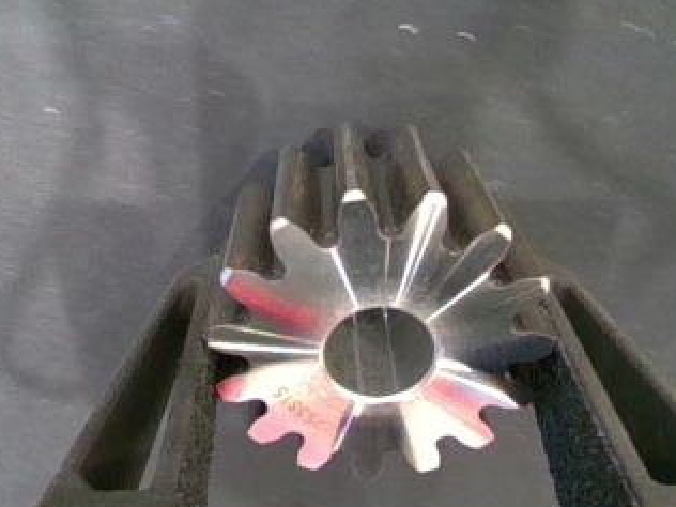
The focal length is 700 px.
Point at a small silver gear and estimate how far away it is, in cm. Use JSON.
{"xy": [381, 304], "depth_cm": 9.8}
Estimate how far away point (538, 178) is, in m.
0.126
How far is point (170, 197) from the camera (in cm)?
12.7
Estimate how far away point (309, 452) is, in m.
0.111
